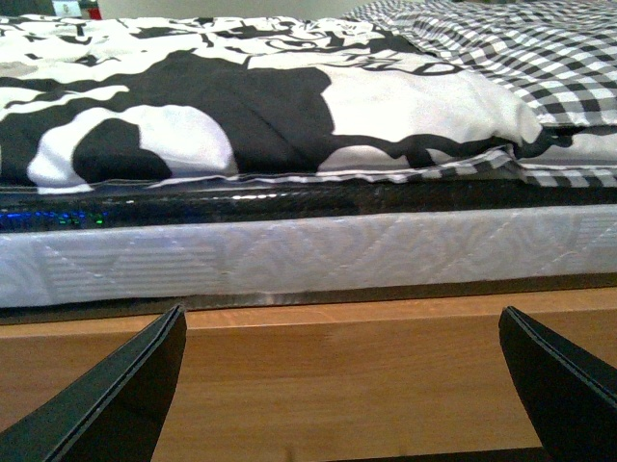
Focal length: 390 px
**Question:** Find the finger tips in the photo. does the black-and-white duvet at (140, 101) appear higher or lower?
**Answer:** higher

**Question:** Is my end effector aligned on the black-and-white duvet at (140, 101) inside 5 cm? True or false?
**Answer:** false

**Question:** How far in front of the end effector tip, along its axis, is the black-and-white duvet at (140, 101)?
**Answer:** 187 mm

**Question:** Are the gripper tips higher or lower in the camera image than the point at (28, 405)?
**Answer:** higher

